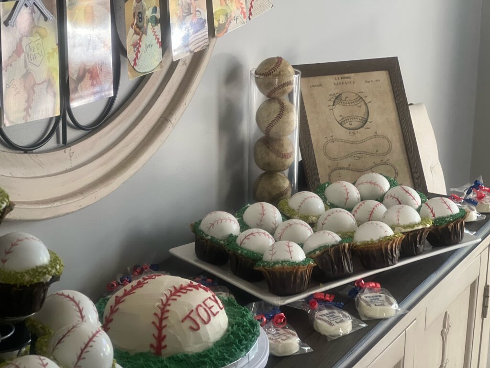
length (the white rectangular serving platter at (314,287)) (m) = 0.44
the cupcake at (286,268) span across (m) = 0.07
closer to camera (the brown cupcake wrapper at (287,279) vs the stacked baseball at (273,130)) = brown cupcake wrapper
